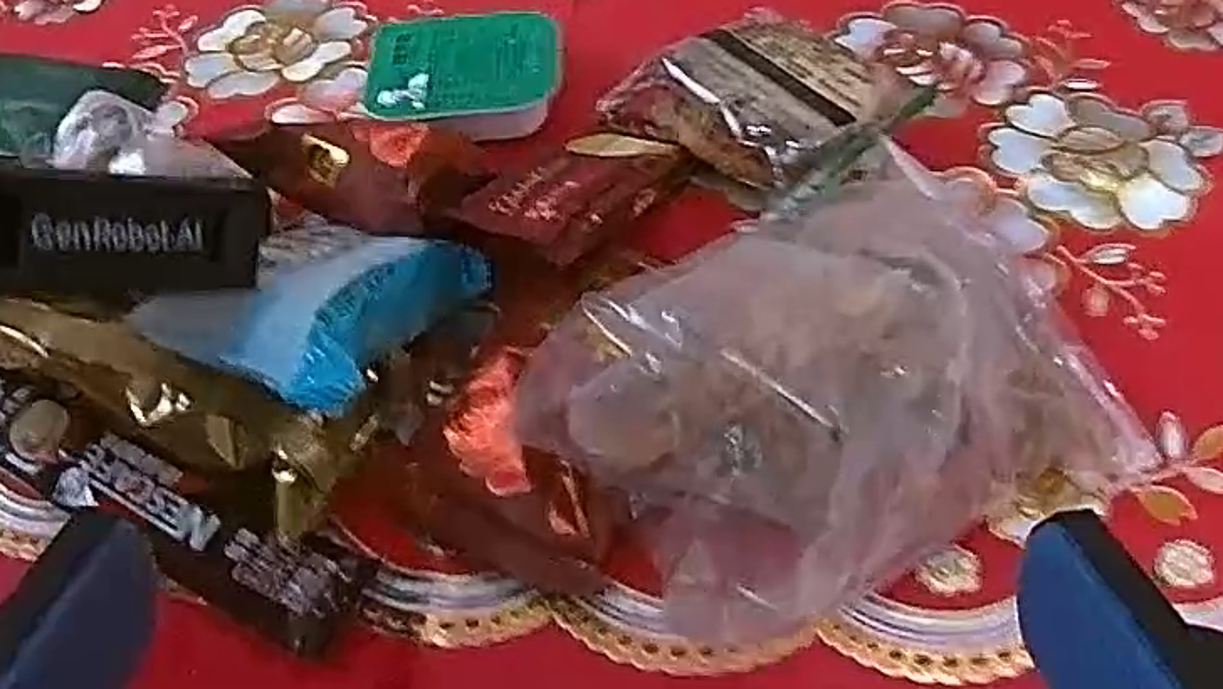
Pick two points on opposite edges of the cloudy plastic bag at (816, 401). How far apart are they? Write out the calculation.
Real size ≈ 6.9 cm
Edge pixels: (734, 234), (900, 572)
Size in pixels = √((900 - 734)² + (572 - 234)²) = 377 px
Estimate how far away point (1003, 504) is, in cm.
19.4
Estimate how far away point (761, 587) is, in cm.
18.4
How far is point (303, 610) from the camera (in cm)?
18.3
